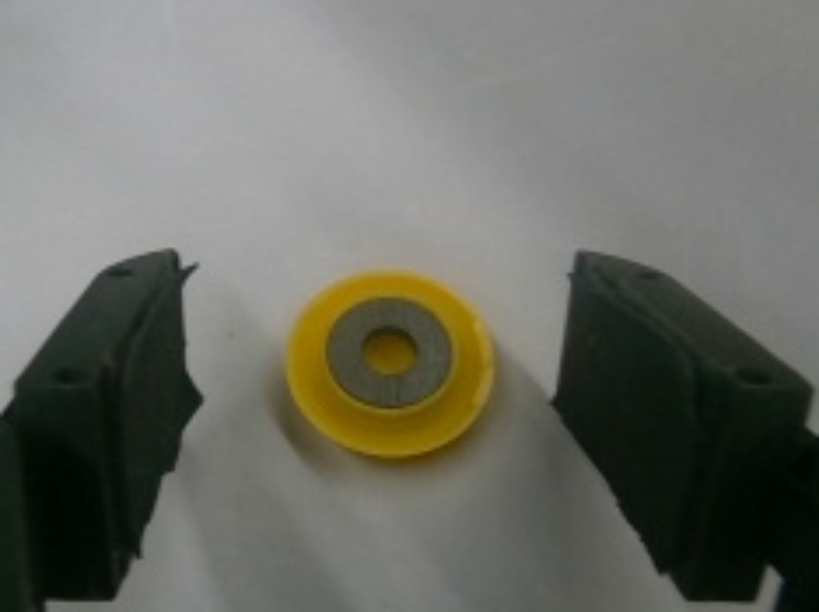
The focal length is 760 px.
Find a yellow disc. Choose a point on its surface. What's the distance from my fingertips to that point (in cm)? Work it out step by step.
Where the fingertips would meet: at (373, 348), depth: about 11.2 cm
Yellow disc: at (400, 431), depth: about 10.3 cm
Forward = object depth - fingertip depth = 10.3 - 11.2 = -0.9 cm
Right of the fingertips: about 0.3 cm
Down from the fingertips: about 1.1 cm
Straight-line distance = sqrt(forward^2 + right^2 + down^2) = sqrt((-0.9)^2 + 0.3^2 + 1.1^2) = 1.5 cm
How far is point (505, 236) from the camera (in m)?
0.126
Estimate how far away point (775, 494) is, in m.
0.070
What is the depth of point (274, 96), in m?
0.146
